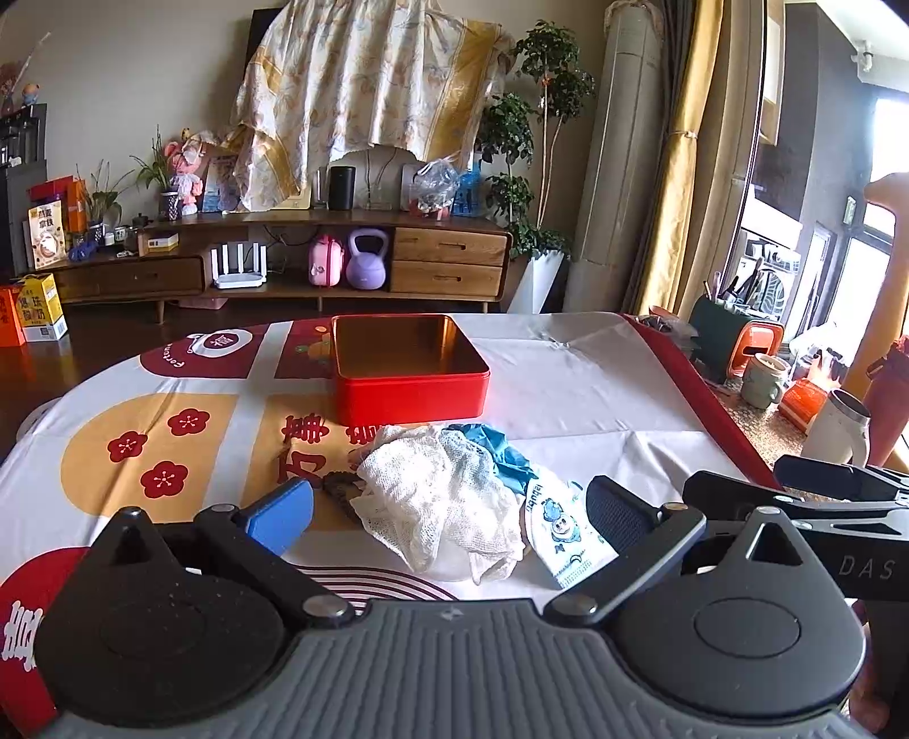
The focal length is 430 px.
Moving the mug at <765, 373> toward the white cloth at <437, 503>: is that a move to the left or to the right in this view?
left
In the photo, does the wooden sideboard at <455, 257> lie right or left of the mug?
left
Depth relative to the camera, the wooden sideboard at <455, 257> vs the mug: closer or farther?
farther
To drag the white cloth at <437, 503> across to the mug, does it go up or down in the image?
up
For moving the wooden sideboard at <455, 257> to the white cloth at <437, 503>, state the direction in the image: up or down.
down
